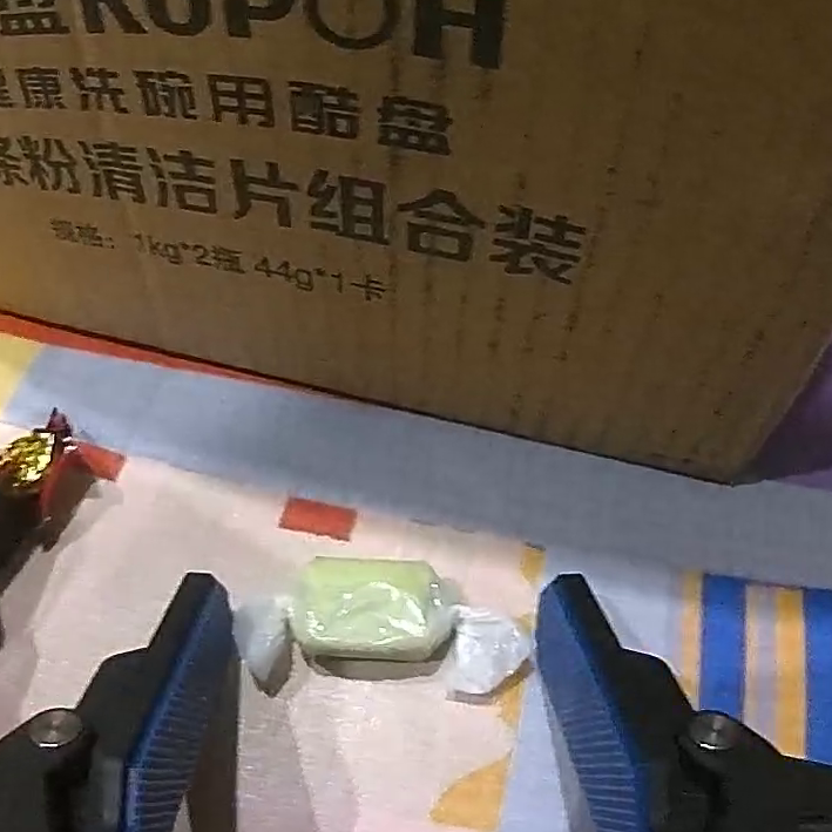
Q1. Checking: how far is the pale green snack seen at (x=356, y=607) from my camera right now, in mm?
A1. 117 mm

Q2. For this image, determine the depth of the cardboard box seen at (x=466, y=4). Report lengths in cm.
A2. 7.9 cm

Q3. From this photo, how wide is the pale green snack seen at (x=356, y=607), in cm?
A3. 1.7 cm

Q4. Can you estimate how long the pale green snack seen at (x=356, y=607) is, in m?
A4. 0.027 m

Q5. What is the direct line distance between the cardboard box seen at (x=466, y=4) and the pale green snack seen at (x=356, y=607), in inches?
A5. 3.6 in

